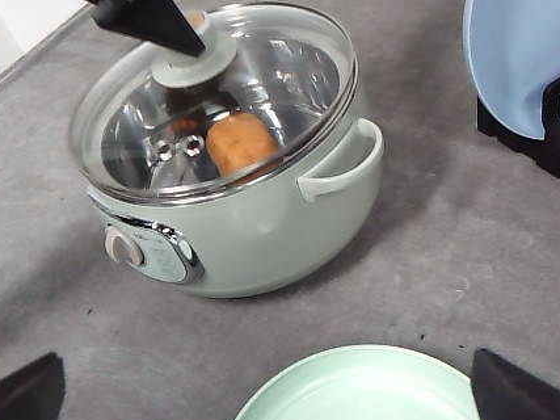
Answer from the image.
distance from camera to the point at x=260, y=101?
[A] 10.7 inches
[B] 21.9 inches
B
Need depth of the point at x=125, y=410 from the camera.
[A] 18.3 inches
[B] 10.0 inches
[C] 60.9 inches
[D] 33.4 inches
A
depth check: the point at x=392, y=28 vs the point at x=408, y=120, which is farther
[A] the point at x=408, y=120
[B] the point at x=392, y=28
B
